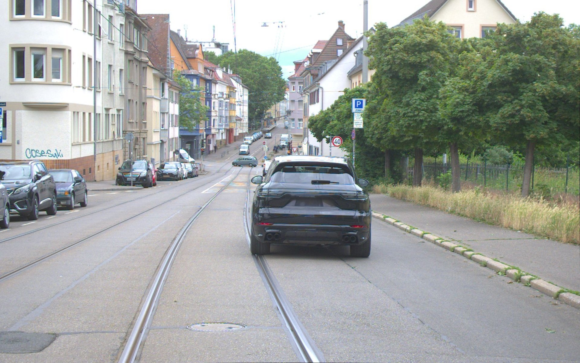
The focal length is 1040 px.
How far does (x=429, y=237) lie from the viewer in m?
23.3

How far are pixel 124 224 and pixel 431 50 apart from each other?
12810 millimetres

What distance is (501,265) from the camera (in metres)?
16.3

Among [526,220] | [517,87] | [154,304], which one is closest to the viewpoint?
[154,304]

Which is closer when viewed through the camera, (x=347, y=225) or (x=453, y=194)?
(x=347, y=225)

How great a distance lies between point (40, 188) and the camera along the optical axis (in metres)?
28.1

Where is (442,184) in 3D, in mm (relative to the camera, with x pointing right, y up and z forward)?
(6228, -287, 41757)

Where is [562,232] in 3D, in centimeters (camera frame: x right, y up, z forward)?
(546, -108, 2060)

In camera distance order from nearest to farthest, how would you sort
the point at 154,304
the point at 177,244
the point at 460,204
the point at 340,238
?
the point at 154,304 → the point at 340,238 → the point at 177,244 → the point at 460,204

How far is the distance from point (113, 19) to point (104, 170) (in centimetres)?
1047

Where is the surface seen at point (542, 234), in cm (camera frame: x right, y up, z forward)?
(538, -120, 2187)

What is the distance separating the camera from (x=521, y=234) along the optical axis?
2212 centimetres

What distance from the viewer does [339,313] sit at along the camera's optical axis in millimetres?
10782

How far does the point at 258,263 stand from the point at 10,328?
6.51 m

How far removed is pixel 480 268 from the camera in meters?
16.6

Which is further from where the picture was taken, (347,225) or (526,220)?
(526,220)

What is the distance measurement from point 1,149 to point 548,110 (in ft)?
126

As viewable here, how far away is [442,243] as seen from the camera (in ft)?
70.5

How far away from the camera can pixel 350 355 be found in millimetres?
8522

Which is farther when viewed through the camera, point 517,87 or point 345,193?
point 517,87

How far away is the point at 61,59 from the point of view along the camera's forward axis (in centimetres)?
5535

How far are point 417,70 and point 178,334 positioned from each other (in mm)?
24023

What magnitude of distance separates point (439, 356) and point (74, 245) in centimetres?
1099
